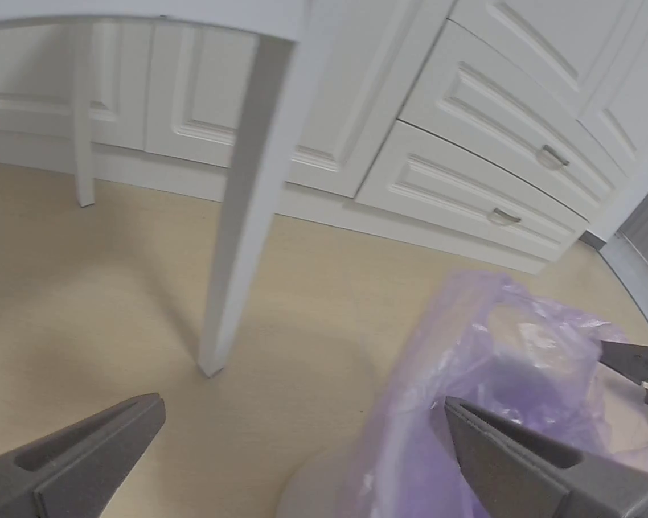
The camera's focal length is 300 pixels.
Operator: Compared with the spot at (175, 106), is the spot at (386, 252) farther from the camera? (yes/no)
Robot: yes
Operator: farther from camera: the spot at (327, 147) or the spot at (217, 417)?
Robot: the spot at (327, 147)
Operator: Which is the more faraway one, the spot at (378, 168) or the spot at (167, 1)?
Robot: the spot at (378, 168)
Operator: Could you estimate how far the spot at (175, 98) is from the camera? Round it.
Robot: roughly 39 cm
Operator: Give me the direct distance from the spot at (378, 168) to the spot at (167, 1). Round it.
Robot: roughly 51 cm
